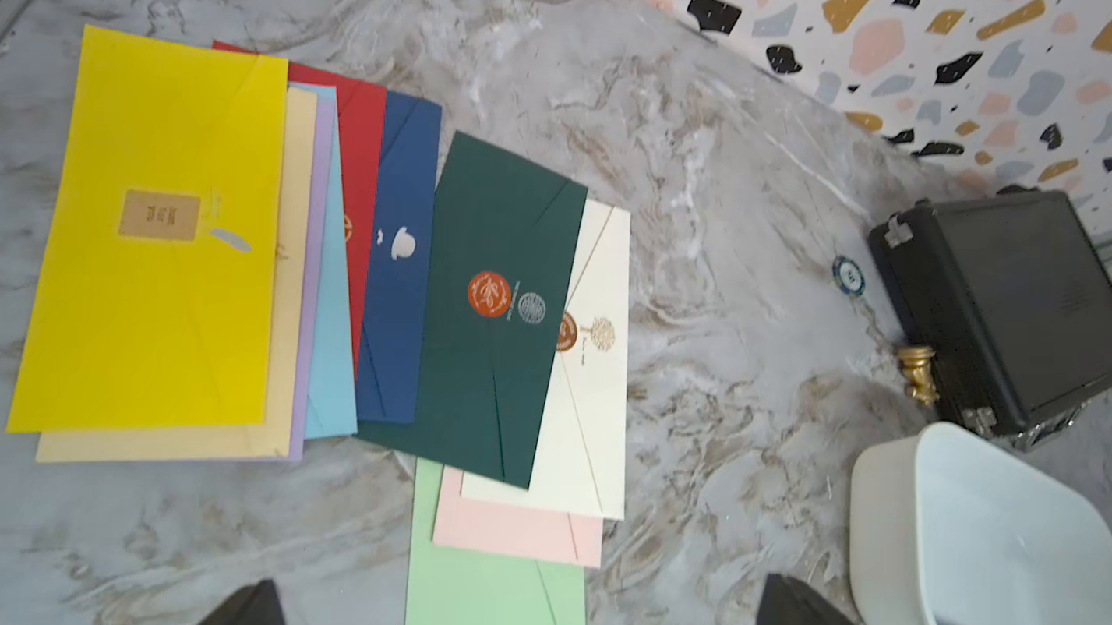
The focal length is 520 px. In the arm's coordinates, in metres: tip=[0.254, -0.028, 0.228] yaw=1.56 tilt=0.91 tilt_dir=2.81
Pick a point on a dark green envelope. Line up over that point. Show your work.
Dark green envelope: pixel (507, 219)
Going straight down, the gripper lands at: (367, 552)
Error right in the picture ≈ 0.077 m
Error up in the picture ≈ 0.209 m
Picture right, in the arm's axes = (cos(yaw), sin(yaw)) = (cos(1.56), sin(1.56)) = (0.011, 1.000)
Picture up, in the arm's axes = (-sin(yaw), cos(yaw)) = (-1.000, 0.011)
Move = error right × picture right + error up × picture up = 0.077 × (0.011, 1.000) + 0.209 × (-1.000, 0.011) = (-0.208, 0.079) m
Goal = tip + move = (0.254, -0.028) + (-0.208, 0.079) = (0.046, 0.051) m
Distance to move = √((-0.208)² + 0.079²) = 0.222 m
Lined up before the move (within 0.02 m)? 0.222 ≥ 0.02, so no
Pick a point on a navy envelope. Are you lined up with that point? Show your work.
Navy envelope: pixel (414, 118)
Going straight down, the gripper lands at: (367, 552)
Error right in the picture ≈ 0.003 m
Error up in the picture ≈ 0.270 m
Picture right, in the arm's axes = (cos(yaw), sin(yaw)) = (cos(1.56), sin(1.56)) = (0.011, 1.000)
Picture up, in the arm's axes = (-sin(yaw), cos(yaw)) = (-1.000, 0.011)
Move = error right × picture right + error up × picture up = 0.003 × (0.011, 1.000) + 0.270 × (-1.000, 0.011) = (-0.270, 0.006) m
Goal = tip + move = (0.254, -0.028) + (-0.270, 0.006) = (-0.016, -0.022) m
Distance to move = √((-0.270)² + 0.006²) = 0.270 m
Lined up (within 0.02 m)? 0.270 ≥ 0.02, so no
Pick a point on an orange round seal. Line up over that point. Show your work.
Orange round seal: pixel (486, 287)
Going straight down, the gripper lands at: (367, 552)
Error right in the picture ≈ 0.062 m
Error up in the picture ≈ 0.156 m
Picture right, in the arm's axes = (cos(yaw), sin(yaw)) = (cos(1.56), sin(1.56)) = (0.011, 1.000)
Picture up, in the arm's axes = (-sin(yaw), cos(yaw)) = (-1.000, 0.011)
Move = error right × picture right + error up × picture up = 0.062 × (0.011, 1.000) + 0.156 × (-1.000, 0.011) = (-0.155, 0.064) m
Goal = tip + move = (0.254, -0.028) + (-0.155, 0.064) = (0.099, 0.036) m
Distance to move = √((-0.155)² + 0.064²) = 0.168 m
Lined up before the move (within 0.02 m)? 0.168 ≥ 0.02, so no
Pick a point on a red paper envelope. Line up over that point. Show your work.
Red paper envelope: pixel (361, 99)
Going straight down, the gripper lands at: (367, 552)
Error right in the picture ≈ -0.034 m
Error up in the picture ≈ 0.275 m
Picture right, in the arm's axes = (cos(yaw), sin(yaw)) = (cos(1.56), sin(1.56)) = (0.011, 1.000)
Picture up, in the arm's axes = (-sin(yaw), cos(yaw)) = (-1.000, 0.011)
Move = error right × picture right + error up × picture up = -0.034 × (0.011, 1.000) + 0.275 × (-1.000, 0.011) = (-0.275, -0.031) m
Goal = tip + move = (0.254, -0.028) + (-0.275, -0.031) = (-0.021, -0.059) m
Distance to move = √((-0.275)² + (-0.031)²) = 0.277 m
Lined up before the move (within 0.02 m)? 0.277 ≥ 0.02, so no
